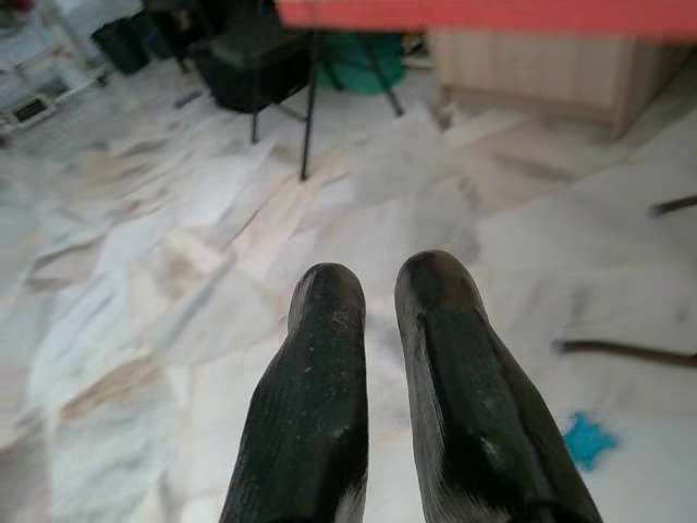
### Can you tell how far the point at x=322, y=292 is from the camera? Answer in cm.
About 8.4 cm from the camera.

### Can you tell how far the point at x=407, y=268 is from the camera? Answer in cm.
About 9.9 cm from the camera.

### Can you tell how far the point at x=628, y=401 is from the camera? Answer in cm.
About 75.7 cm from the camera.

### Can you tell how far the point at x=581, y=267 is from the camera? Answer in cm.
About 88.5 cm from the camera.

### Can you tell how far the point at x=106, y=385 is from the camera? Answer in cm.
About 107.0 cm from the camera.

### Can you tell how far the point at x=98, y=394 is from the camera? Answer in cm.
About 105.5 cm from the camera.

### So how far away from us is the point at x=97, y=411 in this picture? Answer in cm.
It's about 102.1 cm away.

